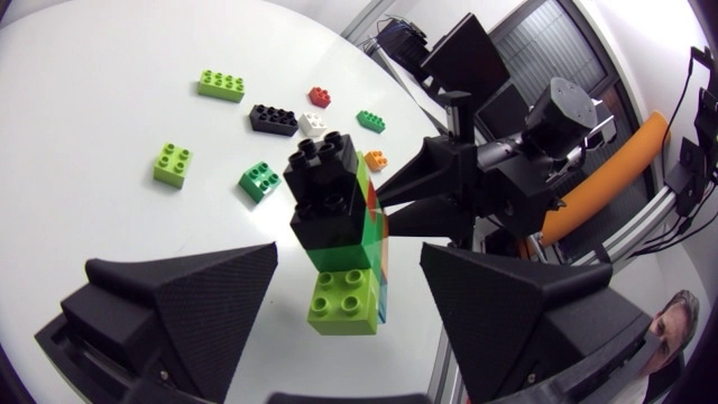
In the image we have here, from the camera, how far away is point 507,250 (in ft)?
4.93

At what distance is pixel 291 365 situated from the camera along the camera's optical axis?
6.78 inches

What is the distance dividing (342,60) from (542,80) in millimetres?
2397

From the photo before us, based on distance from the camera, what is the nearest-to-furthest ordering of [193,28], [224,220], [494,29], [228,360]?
1. [228,360]
2. [224,220]
3. [193,28]
4. [494,29]

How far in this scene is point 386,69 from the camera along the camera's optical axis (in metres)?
1.31

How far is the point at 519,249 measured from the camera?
5.373 feet

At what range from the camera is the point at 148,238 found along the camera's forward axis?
0.510ft

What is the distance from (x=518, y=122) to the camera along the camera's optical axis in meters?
1.56

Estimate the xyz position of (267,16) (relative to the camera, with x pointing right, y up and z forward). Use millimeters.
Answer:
(-225, 471, 585)

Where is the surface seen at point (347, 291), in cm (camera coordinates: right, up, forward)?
(0.0, -5.5, 12.1)

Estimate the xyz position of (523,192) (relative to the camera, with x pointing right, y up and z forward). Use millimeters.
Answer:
(124, -7, 149)

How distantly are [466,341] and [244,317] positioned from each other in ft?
0.26

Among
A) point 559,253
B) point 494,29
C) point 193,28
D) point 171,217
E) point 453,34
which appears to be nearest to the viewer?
point 171,217

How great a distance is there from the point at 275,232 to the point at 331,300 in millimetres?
143

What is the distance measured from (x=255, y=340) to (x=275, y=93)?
13.85 inches

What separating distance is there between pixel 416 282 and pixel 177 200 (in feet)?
1.06

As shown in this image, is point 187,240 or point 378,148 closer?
point 187,240

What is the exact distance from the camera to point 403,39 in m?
1.28

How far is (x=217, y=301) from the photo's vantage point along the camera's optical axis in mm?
63

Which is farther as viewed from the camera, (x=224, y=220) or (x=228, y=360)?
(x=224, y=220)

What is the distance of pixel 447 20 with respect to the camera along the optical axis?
1862 mm

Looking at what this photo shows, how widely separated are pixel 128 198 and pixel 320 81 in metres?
0.46

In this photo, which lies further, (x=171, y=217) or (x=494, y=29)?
(x=494, y=29)
